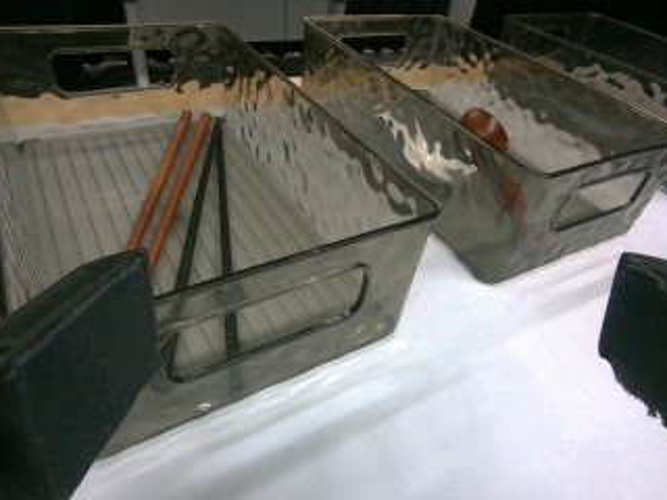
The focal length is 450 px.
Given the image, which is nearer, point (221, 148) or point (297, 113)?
point (297, 113)

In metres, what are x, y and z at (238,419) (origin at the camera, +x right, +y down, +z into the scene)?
(-0.040, 0.071, 0.189)

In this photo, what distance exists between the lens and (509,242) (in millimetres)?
248

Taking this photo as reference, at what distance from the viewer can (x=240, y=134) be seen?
1.176 feet

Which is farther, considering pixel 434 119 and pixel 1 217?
pixel 434 119

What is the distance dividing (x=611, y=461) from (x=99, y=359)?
8.43 inches

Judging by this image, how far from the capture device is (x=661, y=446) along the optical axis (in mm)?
201

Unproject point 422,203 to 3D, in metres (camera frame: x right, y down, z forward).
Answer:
(0.038, -0.020, 0.192)

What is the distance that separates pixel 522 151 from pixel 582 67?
10.8 cm

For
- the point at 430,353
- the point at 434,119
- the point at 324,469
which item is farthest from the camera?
the point at 434,119

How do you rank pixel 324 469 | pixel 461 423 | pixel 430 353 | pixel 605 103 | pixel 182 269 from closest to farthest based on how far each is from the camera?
pixel 324 469 → pixel 461 423 → pixel 430 353 → pixel 182 269 → pixel 605 103

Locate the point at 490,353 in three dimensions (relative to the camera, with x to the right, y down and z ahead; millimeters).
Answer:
(80, 53, 230)

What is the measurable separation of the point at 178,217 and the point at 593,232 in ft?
0.873

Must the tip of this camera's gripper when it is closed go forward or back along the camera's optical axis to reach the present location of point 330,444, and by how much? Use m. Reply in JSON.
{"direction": "forward", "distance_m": 0.072}

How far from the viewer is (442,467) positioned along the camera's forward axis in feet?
0.601

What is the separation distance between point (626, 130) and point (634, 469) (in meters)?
0.233

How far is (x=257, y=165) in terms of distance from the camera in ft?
1.085

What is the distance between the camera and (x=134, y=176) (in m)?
0.307

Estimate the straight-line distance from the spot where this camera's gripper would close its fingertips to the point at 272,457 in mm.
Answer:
105

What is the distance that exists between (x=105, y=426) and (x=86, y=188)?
0.862 feet

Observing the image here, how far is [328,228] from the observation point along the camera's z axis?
27.3cm

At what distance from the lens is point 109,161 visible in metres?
0.316

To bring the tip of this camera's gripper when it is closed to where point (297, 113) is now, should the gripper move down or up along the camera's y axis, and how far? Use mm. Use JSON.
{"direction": "up", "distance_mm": 89}

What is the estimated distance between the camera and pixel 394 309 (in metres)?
0.215

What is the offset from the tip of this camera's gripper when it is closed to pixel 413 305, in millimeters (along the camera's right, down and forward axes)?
(34, 23, 135)

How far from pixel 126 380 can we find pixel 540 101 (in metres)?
0.389

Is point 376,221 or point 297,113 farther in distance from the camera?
point 297,113
